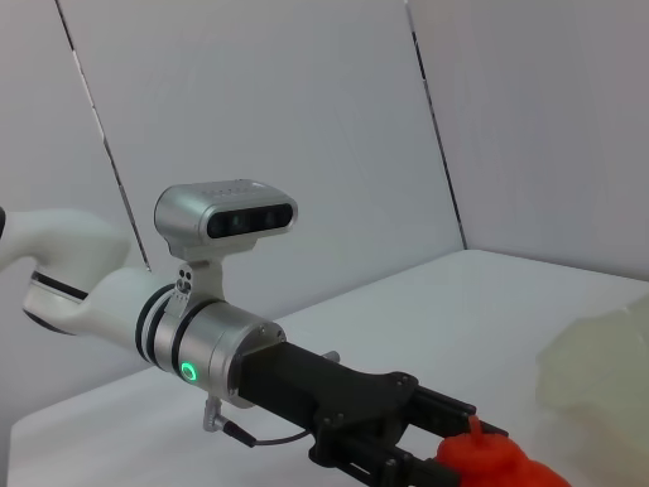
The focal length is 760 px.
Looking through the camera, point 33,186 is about 0.86 m away.
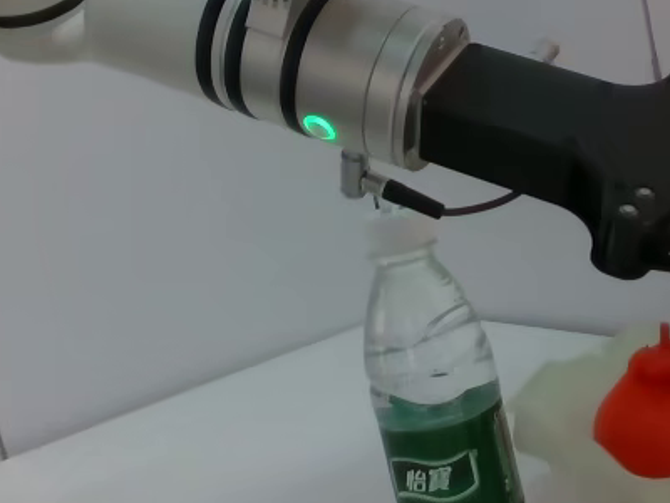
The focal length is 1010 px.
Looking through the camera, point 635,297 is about 0.79 m away.
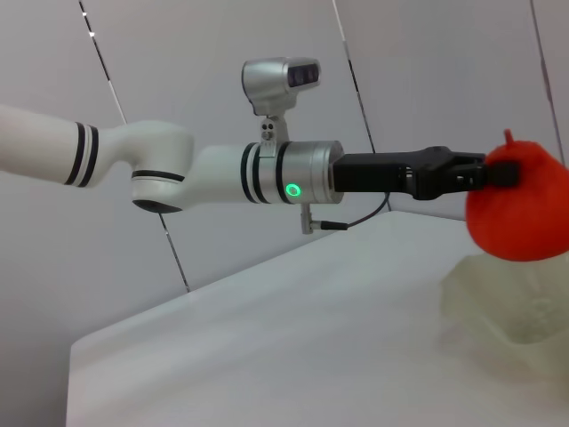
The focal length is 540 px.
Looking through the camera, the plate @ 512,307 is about 0.49 m away.
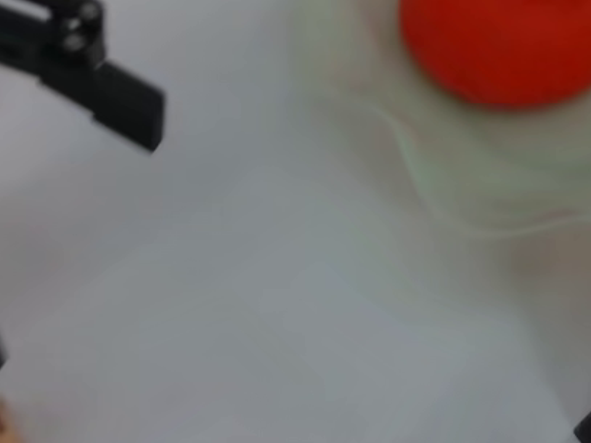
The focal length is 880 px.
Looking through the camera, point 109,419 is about 0.29 m away.
